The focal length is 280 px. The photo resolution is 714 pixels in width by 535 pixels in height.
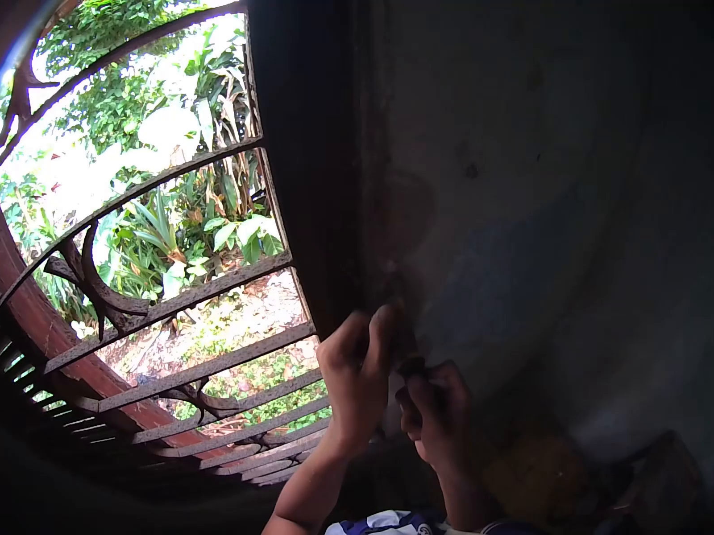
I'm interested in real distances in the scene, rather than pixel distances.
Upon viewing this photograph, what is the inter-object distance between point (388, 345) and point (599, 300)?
1341mm

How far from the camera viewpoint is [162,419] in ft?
1.135

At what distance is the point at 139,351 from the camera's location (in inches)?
72.31

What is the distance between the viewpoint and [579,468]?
1022 mm

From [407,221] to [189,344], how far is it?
93.41 inches

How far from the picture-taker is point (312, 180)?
0.746 feet

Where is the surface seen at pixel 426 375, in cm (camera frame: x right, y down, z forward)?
(7.0, 11.2, 26.2)

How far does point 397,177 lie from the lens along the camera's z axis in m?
0.194

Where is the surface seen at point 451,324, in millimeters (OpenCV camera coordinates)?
(141, 87, 389)

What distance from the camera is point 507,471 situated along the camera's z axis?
1335 millimetres

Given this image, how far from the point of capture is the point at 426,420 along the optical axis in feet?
0.788

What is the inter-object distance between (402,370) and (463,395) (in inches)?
2.97

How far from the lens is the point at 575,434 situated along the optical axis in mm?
1079

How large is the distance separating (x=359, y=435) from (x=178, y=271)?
2220 mm

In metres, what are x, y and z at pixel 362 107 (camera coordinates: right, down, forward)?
(0.001, -0.116, 0.176)

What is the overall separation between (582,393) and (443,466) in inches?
60.63

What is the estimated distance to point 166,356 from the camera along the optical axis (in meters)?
1.873
